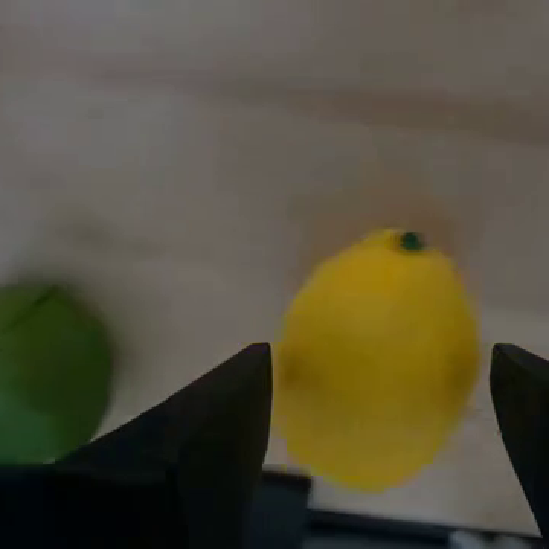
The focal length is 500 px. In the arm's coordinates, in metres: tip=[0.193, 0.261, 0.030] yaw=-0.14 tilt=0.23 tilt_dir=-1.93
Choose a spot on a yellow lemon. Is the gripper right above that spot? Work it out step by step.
Yellow lemon: pixel (377, 359)
Where the gripper would land: (388, 362)
Error right in the image ≈ -0.003 m
Error up in the image ≈ 0.005 m
Image right, in the arm's axes = (cos(yaw), sin(yaw)) = (cos(-0.14), sin(-0.14)) = (0.990, -0.140)
Image up, in the arm's axes = (-sin(yaw), cos(yaw)) = (0.140, 0.990)
Move = error right * image right + error up * image up = -0.003 * (0.990, -0.140) + 0.005 * (0.140, 0.990) = (-0.002, 0.005) m
Goal = tip + move = (0.193, 0.261) + (-0.002, 0.005) = (0.191, 0.266) m
Length of the move = sqrt((-0.002)^2 + 0.005^2) = 0.005 m
Lined up (within 0.02 m)? 0.005 < 0.02, so yes
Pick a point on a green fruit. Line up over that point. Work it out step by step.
Green fruit: pixel (12, 371)
Where the gripper would land: (388, 362)
Error right in the image ≈ -0.093 m
Error up in the image ≈ -0.012 m
Image right, in the arm's axes = (cos(yaw), sin(yaw)) = (cos(-0.14), sin(-0.14)) = (0.990, -0.140)
Image up, in the arm's axes = (-sin(yaw), cos(yaw)) = (0.140, 0.990)
Move = error right * image right + error up * image up = -0.093 * (0.990, -0.140) + (-0.012) * (0.140, 0.990) = (-0.094, 0.001) m
Goal = tip + move = (0.193, 0.261) + (-0.094, 0.001) = (0.099, 0.262) m
Length of the move = sqrt((-0.094)^2 + 0.001^2) = 0.094 m
Lined up already (within 0.02 m)? 0.094 >= 0.02, so no
